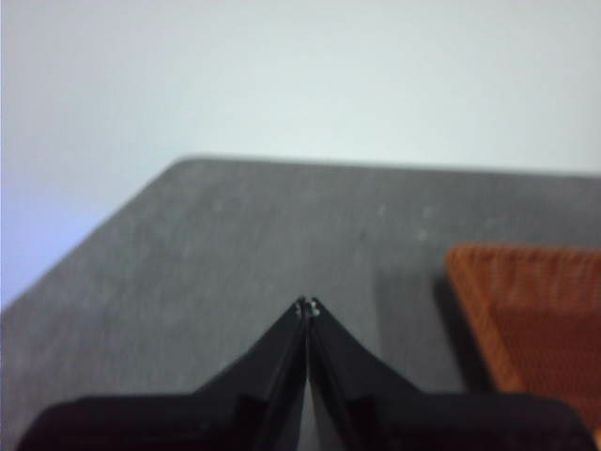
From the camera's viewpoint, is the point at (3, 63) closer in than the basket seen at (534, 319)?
Nope.
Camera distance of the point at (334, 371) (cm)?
8.7 centimeters.
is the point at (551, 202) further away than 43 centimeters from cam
Yep.
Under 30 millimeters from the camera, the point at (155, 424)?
Nope.
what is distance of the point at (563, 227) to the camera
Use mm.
566 millimeters.
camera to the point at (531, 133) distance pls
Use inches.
29.3 inches.
